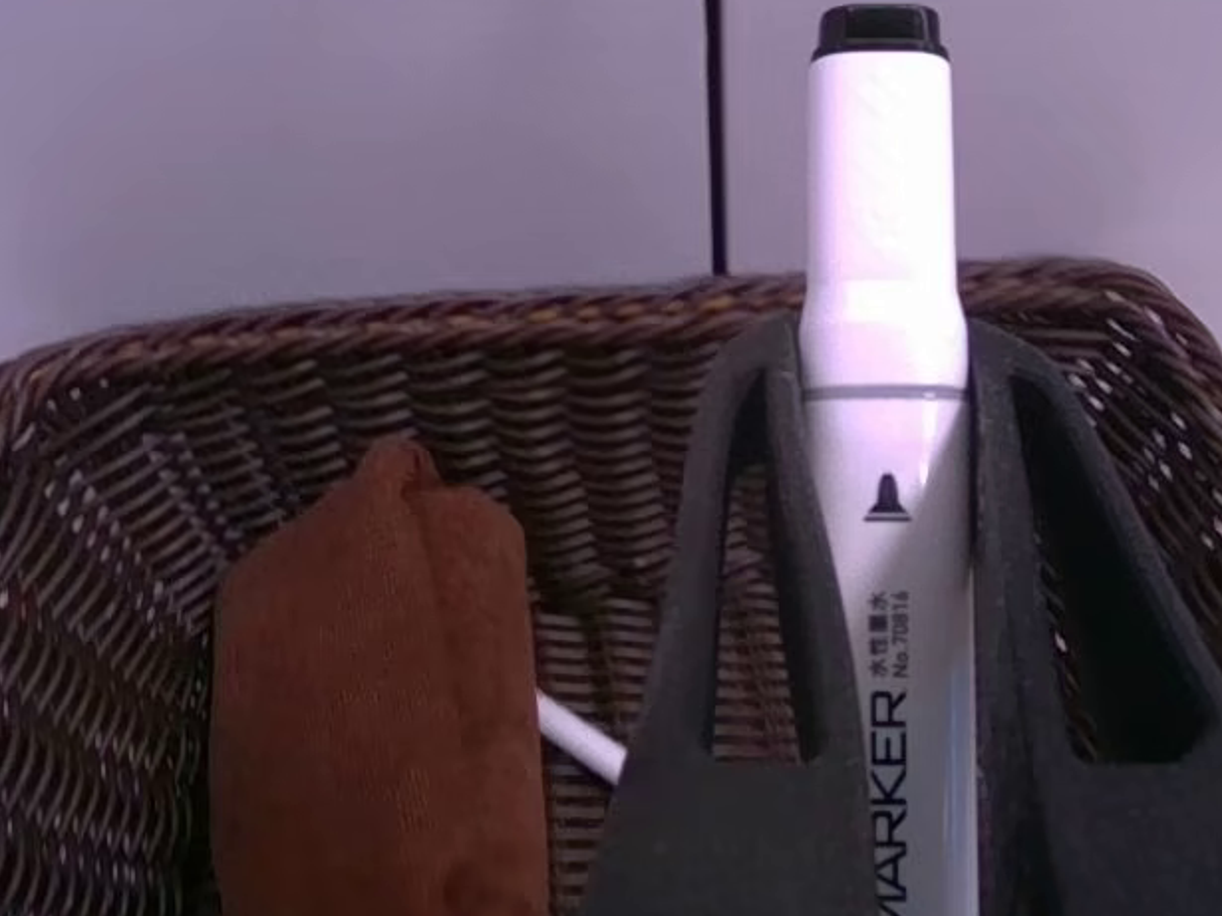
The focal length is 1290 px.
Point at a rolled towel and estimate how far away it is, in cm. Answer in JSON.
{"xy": [372, 763], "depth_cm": 27.1}
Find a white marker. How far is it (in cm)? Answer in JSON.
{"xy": [885, 285], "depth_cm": 12.1}
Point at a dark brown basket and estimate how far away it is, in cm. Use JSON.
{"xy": [4, 642], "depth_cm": 27.3}
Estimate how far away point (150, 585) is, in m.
0.325
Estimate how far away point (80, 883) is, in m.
0.280
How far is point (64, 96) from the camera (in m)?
0.262
